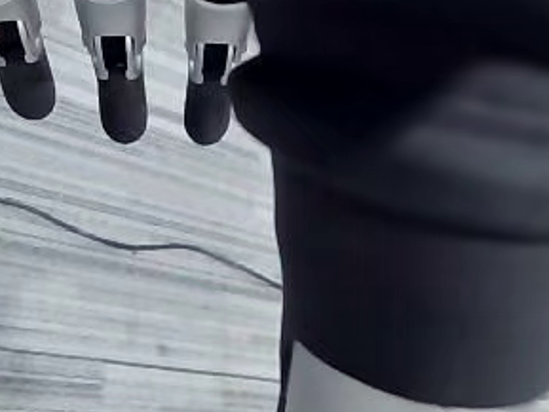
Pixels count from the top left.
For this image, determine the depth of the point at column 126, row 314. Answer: Looks like 68.0 cm.
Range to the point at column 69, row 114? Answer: About 69.5 cm.
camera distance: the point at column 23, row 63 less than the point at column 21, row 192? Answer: yes
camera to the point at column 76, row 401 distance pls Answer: 62.3 cm, roughly.
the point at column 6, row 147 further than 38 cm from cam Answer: yes
